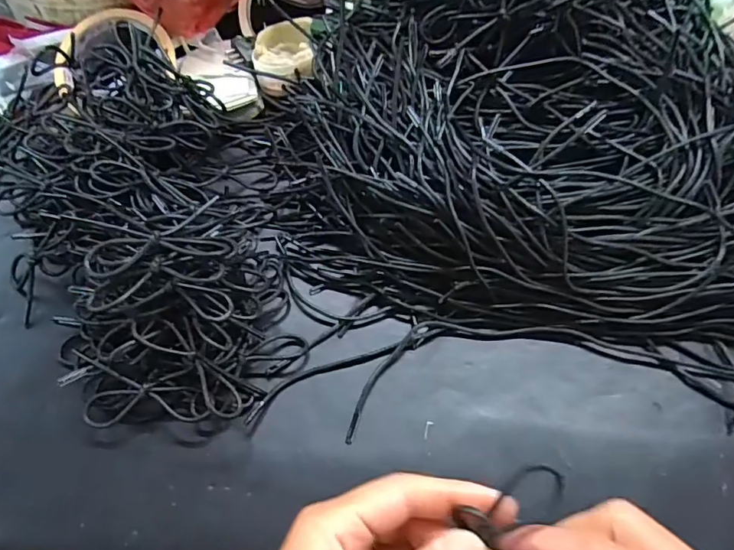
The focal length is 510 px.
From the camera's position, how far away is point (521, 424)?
11.14 inches

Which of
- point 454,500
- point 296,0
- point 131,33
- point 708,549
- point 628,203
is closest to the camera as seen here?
point 454,500

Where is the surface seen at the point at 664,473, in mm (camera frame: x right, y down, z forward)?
(148, 100, 274)

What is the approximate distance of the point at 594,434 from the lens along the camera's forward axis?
28.4cm

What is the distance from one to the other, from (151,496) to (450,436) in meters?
0.16

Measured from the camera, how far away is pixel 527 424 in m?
0.28

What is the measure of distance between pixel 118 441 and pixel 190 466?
0.04 m

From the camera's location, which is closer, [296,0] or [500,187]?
[500,187]

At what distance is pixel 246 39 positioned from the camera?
39.8cm

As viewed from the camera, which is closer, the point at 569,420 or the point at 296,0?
the point at 569,420

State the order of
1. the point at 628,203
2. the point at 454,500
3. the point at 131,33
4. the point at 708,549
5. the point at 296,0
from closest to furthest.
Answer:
the point at 454,500, the point at 708,549, the point at 628,203, the point at 131,33, the point at 296,0

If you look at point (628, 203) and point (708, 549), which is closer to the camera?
point (708, 549)

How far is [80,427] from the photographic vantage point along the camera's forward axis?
26.6 cm

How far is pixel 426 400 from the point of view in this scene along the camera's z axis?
28.7 cm

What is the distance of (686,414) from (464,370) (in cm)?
11.4

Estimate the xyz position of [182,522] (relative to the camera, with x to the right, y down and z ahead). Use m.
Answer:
(-0.093, 0.125, 0.248)

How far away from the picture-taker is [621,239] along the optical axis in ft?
0.98

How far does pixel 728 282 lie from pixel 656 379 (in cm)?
6.6

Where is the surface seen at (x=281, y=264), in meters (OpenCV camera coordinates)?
(-0.055, -0.007, 0.317)

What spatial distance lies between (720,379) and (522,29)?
0.784 feet

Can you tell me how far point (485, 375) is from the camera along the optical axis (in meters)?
0.30

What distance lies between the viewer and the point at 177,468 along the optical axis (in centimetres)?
26.1

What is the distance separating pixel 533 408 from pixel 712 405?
93 mm
